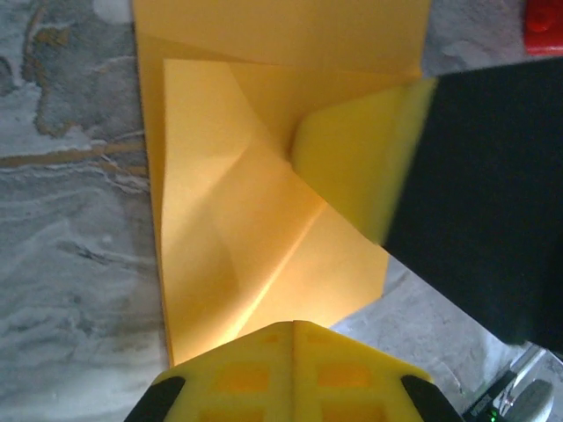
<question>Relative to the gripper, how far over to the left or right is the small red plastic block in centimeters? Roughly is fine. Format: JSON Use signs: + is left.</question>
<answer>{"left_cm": -12}</answer>
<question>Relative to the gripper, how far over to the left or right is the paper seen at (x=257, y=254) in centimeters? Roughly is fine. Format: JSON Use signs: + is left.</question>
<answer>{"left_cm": 1}</answer>
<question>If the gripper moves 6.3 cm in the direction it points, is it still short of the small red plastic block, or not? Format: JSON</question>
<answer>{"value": true}</answer>
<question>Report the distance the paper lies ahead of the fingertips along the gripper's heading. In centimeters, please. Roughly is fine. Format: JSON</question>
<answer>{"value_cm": 2}</answer>
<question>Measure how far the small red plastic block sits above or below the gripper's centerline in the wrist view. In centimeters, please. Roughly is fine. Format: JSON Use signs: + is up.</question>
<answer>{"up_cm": 8}</answer>
